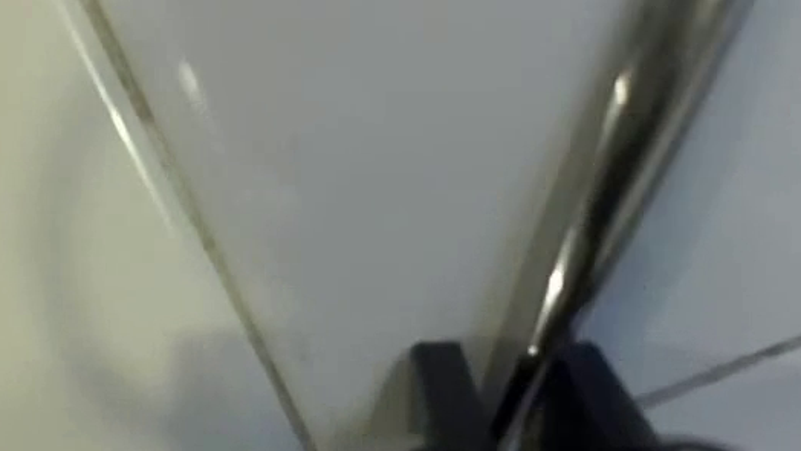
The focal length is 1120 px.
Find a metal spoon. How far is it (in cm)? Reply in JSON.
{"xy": [691, 5], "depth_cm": 15.8}
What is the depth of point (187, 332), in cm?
17.6
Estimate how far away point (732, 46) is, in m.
0.160
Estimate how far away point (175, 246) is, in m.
0.173
